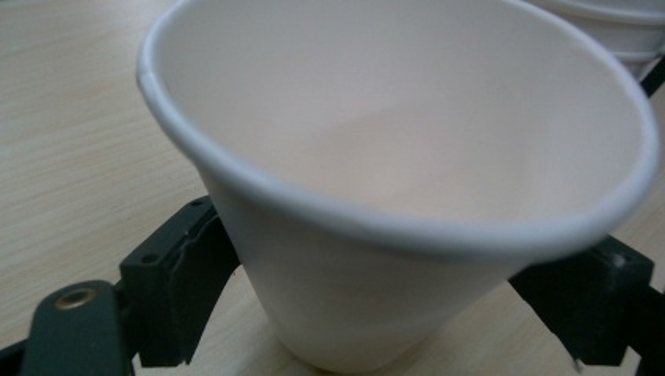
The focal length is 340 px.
In this image, the depth of the spot at (642,49) is roughly 128 mm.
The spot at (107,234) lies at a distance from the spot at (642,49) of about 238 mm.
The spot at (214,246) and the spot at (465,345) sit about 111 mm from each other.
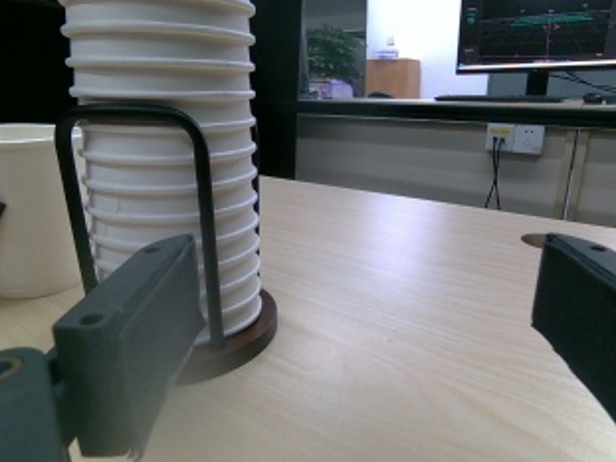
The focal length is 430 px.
In this image, the depth of the spot at (559,183) is roughly 1299 mm.
The spot at (102,60) lies at a distance from the spot at (90,322) of about 147 mm.
The spot at (367,326) and the spot at (26,268) sit about 231 mm from each other.
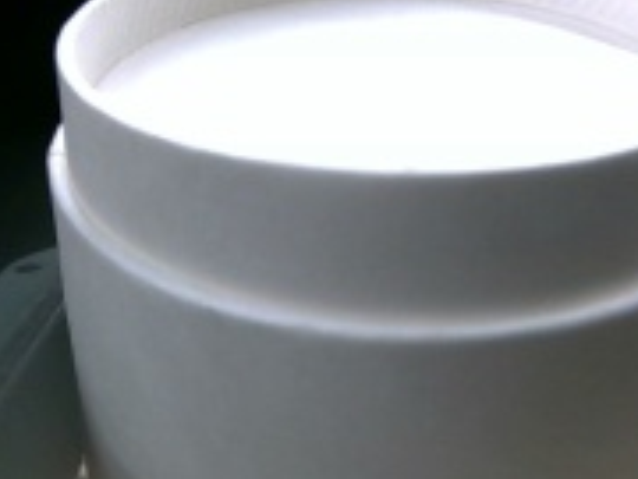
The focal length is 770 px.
In this image, the depth of the spot at (12,374) is roughly 70 mm.
The spot at (494,83) lies at a distance from the spot at (93,172) of about 41 mm.
The spot at (12,374) and the spot at (288,94) sit about 37 mm from each other.
